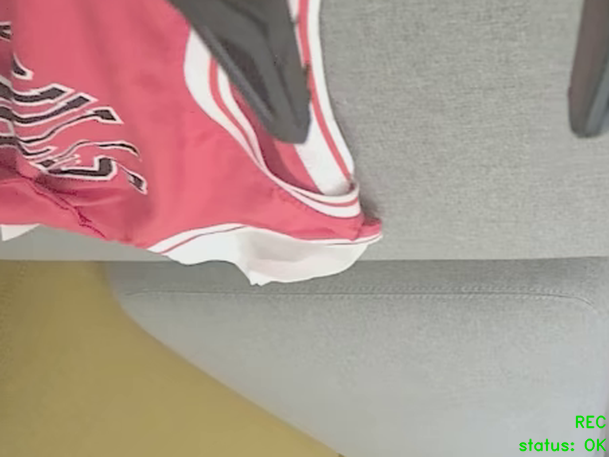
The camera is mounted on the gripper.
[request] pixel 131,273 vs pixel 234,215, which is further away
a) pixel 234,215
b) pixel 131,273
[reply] b
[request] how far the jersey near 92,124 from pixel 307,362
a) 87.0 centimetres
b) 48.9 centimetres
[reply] b
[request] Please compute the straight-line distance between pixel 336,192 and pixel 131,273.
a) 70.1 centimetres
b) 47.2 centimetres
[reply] b
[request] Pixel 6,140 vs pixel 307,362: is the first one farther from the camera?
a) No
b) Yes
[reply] a
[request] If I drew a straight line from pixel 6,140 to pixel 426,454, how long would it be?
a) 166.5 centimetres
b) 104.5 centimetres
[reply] b
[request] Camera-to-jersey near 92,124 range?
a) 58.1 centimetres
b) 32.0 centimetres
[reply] b
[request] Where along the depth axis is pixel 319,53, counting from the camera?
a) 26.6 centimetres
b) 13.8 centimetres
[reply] a
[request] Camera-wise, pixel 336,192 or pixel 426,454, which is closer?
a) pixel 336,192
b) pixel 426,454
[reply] a
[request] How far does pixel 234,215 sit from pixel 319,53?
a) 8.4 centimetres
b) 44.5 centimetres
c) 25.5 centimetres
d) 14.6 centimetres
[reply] d
